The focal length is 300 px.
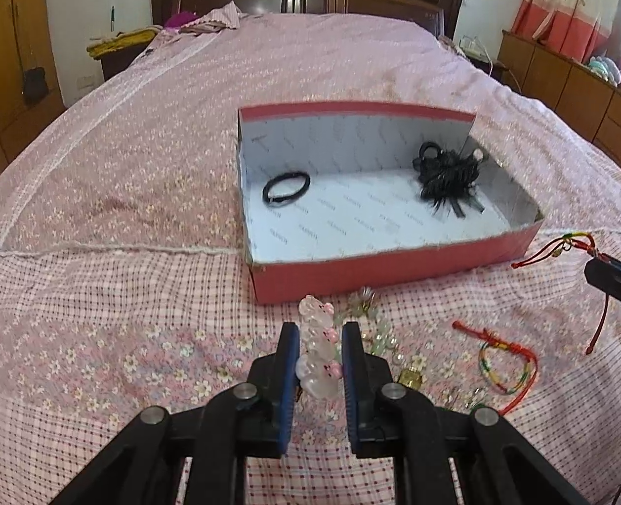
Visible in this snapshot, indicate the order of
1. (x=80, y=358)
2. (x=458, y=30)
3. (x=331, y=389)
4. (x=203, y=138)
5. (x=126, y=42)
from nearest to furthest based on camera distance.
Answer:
(x=331, y=389), (x=80, y=358), (x=203, y=138), (x=126, y=42), (x=458, y=30)

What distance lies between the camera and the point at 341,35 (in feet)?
3.622

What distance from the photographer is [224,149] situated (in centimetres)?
35.7

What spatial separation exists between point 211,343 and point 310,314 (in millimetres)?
95

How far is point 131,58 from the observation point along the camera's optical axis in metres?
1.251

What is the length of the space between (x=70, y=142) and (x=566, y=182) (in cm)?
89.1

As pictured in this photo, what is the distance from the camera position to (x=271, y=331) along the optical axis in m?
0.205

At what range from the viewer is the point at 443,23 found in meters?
1.487

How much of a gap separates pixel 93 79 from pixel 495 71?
9.456 ft

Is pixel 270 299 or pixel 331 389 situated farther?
pixel 270 299

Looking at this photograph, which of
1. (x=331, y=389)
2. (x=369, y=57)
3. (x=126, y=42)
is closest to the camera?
(x=331, y=389)

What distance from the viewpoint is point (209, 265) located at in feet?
0.785

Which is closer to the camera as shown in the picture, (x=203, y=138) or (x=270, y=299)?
(x=270, y=299)

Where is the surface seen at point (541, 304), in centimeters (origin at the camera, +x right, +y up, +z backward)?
(21.6, -4.8, -22.1)

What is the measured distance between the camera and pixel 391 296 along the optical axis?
225mm

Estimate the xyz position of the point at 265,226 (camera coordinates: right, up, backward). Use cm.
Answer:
(-4.1, 2.4, -27.5)

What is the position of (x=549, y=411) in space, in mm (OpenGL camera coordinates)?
(180, -119, -151)

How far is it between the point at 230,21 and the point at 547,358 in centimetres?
163.7

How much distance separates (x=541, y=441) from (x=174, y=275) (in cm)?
31.5

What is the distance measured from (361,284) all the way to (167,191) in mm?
228

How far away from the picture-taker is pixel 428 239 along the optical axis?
269 mm

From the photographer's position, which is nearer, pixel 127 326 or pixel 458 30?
pixel 127 326

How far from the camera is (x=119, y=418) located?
15.1 cm
